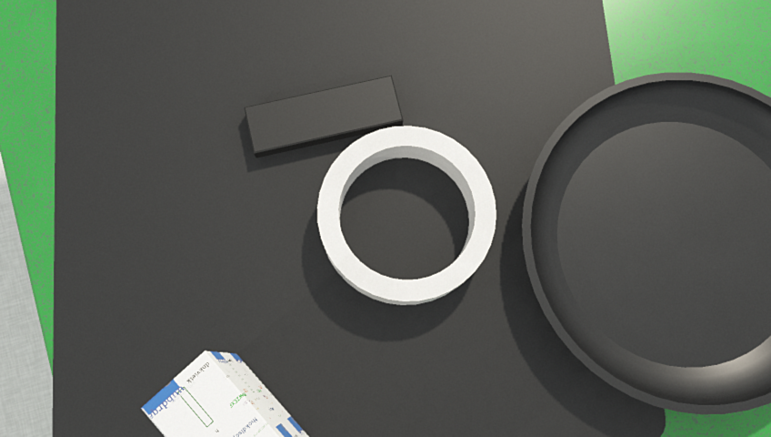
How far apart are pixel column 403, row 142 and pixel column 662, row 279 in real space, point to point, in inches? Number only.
7
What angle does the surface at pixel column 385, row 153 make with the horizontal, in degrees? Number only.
89
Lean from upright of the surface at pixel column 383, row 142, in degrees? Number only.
90
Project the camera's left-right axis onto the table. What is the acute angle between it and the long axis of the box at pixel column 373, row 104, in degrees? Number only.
14
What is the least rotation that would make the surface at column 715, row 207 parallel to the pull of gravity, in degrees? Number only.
90
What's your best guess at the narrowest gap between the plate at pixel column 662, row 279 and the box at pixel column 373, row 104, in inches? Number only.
3
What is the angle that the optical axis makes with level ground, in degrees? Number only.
78
